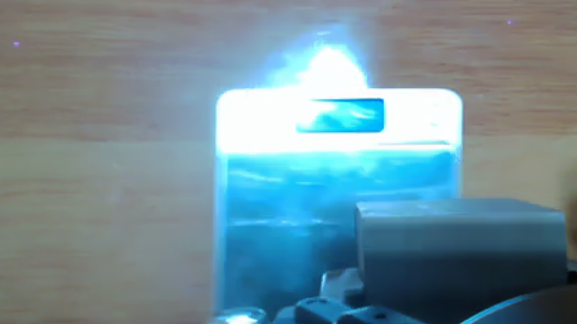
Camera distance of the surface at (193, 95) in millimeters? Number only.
290

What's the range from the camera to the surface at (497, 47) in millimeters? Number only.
283

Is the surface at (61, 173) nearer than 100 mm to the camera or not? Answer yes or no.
no

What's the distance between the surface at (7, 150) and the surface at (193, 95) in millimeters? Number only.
86

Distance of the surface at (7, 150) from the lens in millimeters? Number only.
295

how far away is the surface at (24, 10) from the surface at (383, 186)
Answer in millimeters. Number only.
181

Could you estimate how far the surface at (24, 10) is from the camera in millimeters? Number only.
295

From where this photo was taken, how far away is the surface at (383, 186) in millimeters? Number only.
272

